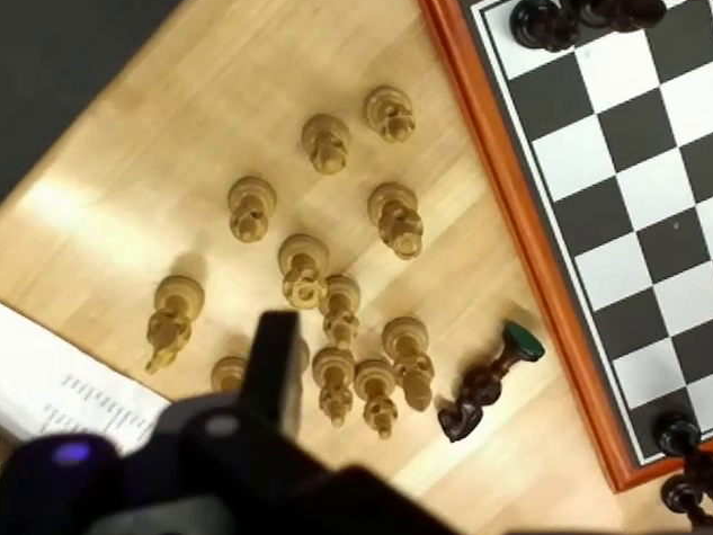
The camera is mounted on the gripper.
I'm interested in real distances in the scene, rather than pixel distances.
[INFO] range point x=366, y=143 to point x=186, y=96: 11 cm
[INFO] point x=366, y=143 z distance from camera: 49 cm
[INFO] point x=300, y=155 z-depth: 49 cm
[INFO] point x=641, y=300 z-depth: 51 cm
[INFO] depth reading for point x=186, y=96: 47 cm
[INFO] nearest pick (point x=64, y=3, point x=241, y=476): point x=241, y=476
